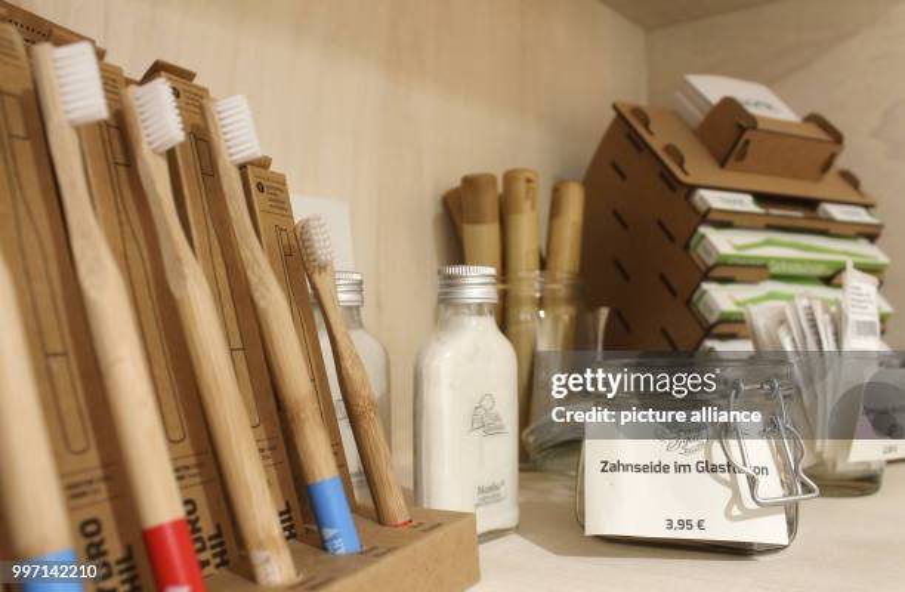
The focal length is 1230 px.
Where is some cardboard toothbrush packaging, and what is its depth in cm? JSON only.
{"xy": [158, 326], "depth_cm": 44.5}
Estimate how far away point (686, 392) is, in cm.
52.9
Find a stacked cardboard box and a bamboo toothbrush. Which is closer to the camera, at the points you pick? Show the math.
Stacked cardboard box: pixel (698, 204), depth ≈ 75.4 cm
Bamboo toothbrush: pixel (207, 336), depth ≈ 42.5 cm
Comparison: 42.5 < 75.4
Closer to the camera: bamboo toothbrush
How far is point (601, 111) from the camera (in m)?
0.956
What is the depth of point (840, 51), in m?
0.913
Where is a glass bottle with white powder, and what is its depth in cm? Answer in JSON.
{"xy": [468, 407], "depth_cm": 53.9}
